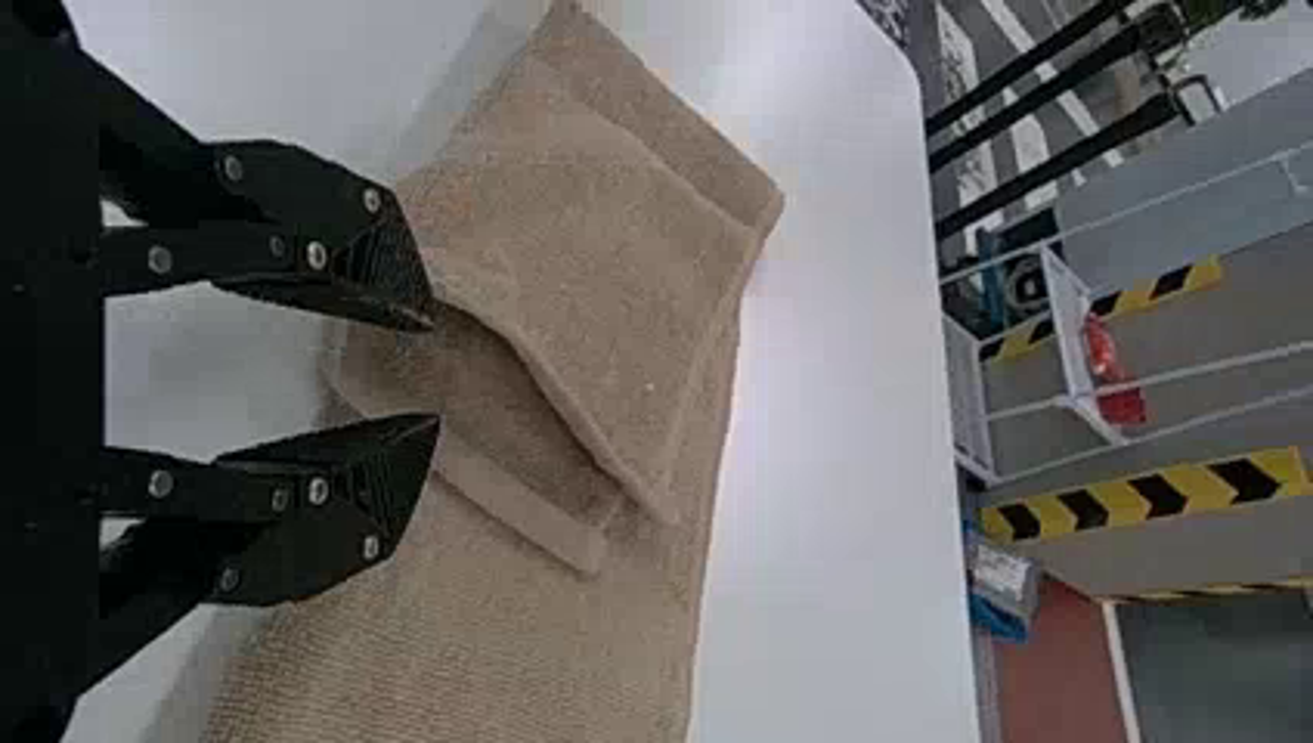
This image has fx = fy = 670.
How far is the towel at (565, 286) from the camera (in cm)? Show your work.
Physical span ≈ 15.1 cm
Endpoints: (422, 172), (693, 388)
Span in pixels = √((693 − 422)² + (388 − 172)²) = 347 px
Depth = focal length × physical span / span in pixels = 670 × 15.1 / 347 = 29.2 cm
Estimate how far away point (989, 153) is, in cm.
347.8
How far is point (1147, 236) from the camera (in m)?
2.183
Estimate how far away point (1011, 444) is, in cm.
222.0
